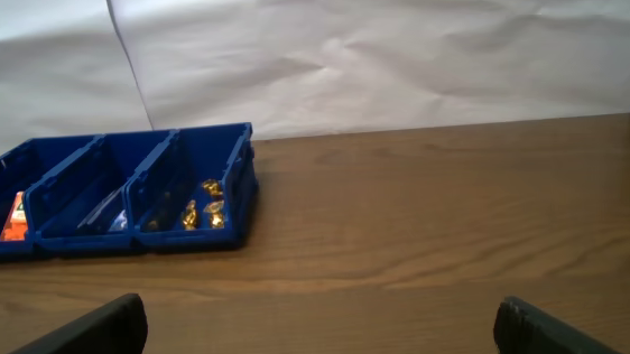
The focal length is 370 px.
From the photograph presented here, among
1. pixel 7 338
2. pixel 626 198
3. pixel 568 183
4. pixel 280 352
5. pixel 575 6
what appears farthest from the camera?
pixel 575 6

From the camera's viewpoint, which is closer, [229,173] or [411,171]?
[229,173]

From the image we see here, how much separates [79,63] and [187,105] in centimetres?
16.7

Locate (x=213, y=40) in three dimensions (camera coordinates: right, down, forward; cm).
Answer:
(-14.9, -20.1, 54.8)

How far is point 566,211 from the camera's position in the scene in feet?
1.290

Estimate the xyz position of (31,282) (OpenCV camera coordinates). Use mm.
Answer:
(-282, 106, 368)

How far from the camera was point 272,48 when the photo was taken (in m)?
0.554

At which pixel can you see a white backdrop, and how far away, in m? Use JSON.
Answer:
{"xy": [394, 46], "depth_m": 0.552}

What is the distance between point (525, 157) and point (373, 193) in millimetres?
230

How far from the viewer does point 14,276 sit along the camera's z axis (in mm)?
381

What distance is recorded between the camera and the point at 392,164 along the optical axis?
0.520m

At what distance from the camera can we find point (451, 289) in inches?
12.36

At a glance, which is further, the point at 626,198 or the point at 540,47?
the point at 540,47

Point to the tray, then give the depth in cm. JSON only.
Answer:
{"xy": [192, 239], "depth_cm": 36.3}

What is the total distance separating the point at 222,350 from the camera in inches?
11.08

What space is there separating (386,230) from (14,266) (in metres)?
0.398

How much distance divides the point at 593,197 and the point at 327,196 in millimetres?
308

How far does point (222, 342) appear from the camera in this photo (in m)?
0.289

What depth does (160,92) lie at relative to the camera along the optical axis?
0.588 meters
